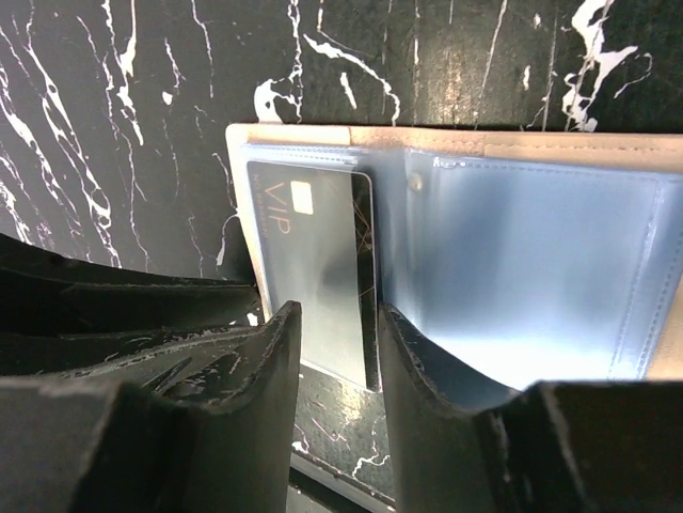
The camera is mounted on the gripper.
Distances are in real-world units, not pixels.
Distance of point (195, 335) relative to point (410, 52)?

About 123mm apart.

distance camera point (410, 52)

114mm, roughly.

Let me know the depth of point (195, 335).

About 160mm.

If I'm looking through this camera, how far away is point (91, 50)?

Roughly 190mm from the viewpoint.

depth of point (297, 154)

Estimated at 148mm.

